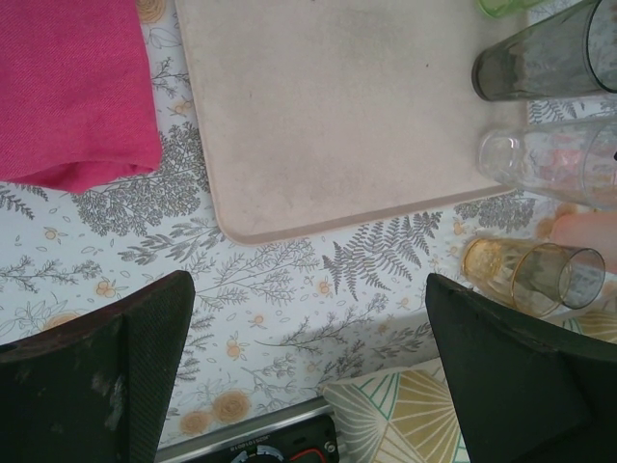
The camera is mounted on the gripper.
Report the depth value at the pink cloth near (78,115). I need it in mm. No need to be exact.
283
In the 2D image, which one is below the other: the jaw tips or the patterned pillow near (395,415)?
the patterned pillow near (395,415)
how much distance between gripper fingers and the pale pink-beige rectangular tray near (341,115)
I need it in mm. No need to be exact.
279
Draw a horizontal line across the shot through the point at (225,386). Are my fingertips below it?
no
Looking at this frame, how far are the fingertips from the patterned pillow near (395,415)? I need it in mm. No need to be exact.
275
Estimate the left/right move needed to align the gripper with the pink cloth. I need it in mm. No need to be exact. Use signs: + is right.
-175
